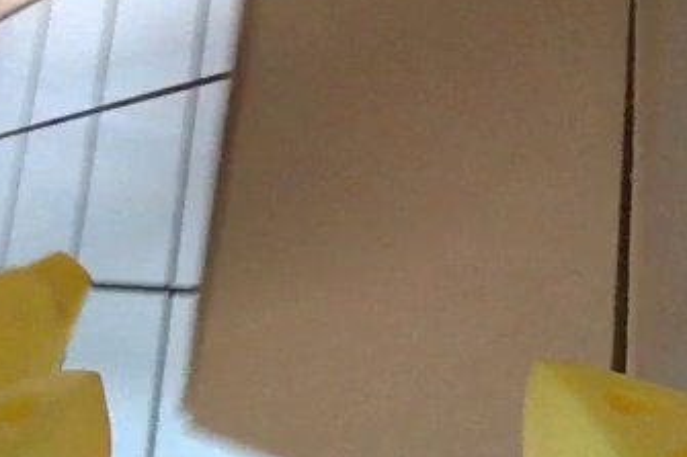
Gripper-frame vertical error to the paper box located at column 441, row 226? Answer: In the gripper's own frame, the vertical correction needed to align with the paper box located at column 441, row 226 is 4.7 cm down.
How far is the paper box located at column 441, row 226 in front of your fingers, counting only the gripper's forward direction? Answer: The axial distance from the jaws to the paper box located at column 441, row 226 is 10.5 cm.
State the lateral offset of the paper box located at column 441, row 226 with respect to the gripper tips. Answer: The TCP must translate sideways to align with the paper box located at column 441, row 226, by 3.5 cm right.
